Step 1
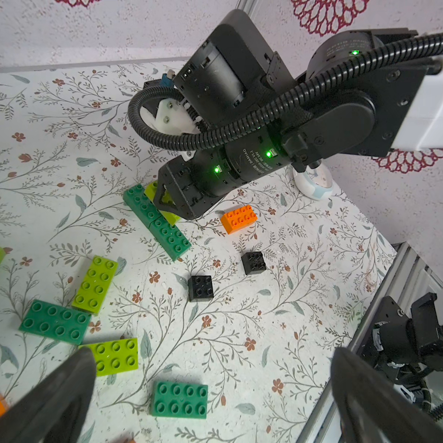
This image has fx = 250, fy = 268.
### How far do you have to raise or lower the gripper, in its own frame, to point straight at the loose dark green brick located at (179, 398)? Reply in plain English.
The gripper's vertical error to the loose dark green brick located at (179, 398), expressed in its own frame, is 22.0 cm down.

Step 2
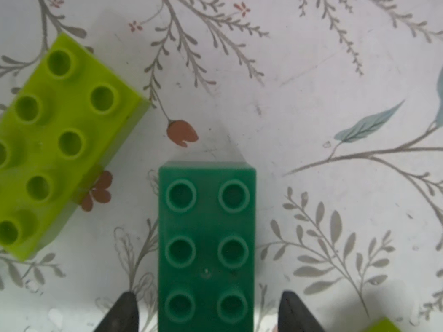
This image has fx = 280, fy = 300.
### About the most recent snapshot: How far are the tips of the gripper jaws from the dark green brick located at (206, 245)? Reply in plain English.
The gap from the gripper tips to the dark green brick located at (206, 245) is around 2.3 cm.

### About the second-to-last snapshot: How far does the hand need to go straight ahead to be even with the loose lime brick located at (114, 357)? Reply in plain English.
Counting only the direction the gripper points, the loose lime brick located at (114, 357) is ahead of the jaw tips by 12.5 cm.

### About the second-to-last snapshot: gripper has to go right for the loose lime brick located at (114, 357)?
No.

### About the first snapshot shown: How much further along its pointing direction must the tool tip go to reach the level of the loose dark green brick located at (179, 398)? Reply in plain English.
Moving straight along its axis, the tool tip reaches the level of the loose dark green brick located at (179, 398) after 10.9 cm.

